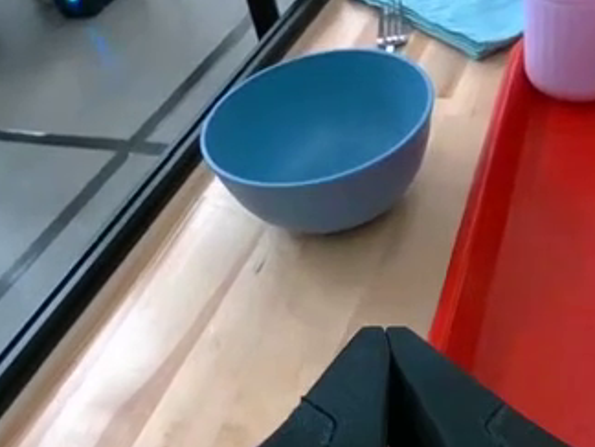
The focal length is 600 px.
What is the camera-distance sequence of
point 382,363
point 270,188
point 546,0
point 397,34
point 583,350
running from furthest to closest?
1. point 397,34
2. point 546,0
3. point 270,188
4. point 583,350
5. point 382,363

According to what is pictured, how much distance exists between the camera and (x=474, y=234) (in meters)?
0.340

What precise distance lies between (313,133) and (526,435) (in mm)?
403

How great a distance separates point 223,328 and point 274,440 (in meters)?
0.311

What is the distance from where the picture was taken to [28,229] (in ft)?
7.103

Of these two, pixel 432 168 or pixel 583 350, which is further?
pixel 432 168

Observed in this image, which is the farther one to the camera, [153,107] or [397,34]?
[153,107]

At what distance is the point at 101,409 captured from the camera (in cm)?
34.7

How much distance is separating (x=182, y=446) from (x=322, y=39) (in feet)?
1.447

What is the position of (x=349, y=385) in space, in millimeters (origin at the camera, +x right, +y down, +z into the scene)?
(7, 22, 78)

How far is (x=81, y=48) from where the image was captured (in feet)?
10.983

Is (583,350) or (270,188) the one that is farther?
(270,188)

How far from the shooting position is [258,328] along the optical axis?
0.362 m

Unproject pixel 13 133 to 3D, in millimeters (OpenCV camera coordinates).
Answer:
(-1266, -400, 2769)

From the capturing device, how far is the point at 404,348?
9.3cm

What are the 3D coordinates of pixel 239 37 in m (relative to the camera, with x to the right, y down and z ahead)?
(-0.276, -0.903, 2.979)

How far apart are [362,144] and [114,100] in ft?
8.328

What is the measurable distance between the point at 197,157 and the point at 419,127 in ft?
0.737

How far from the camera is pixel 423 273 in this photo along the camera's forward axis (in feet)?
1.177

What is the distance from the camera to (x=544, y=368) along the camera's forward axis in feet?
0.947

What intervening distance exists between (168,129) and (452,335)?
2.280 metres

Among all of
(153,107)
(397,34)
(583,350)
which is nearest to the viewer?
(583,350)

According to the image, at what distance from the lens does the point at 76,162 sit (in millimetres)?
2433
